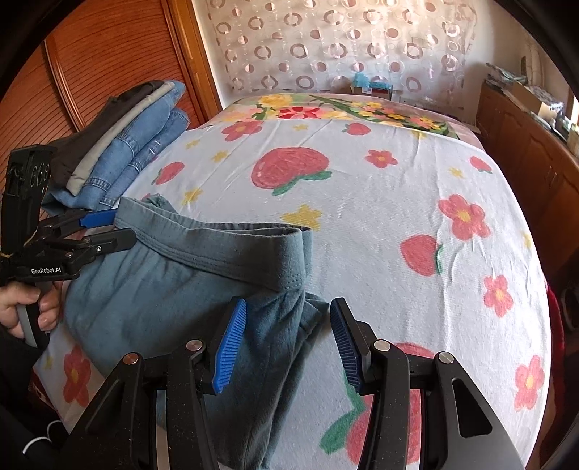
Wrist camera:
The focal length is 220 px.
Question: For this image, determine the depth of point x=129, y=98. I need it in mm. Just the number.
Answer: 255

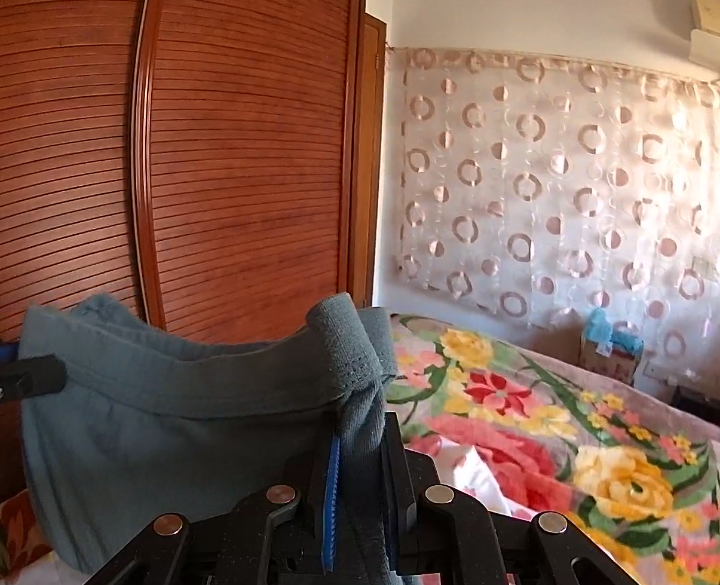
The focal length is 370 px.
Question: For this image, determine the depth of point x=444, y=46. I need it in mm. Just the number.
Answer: 1824

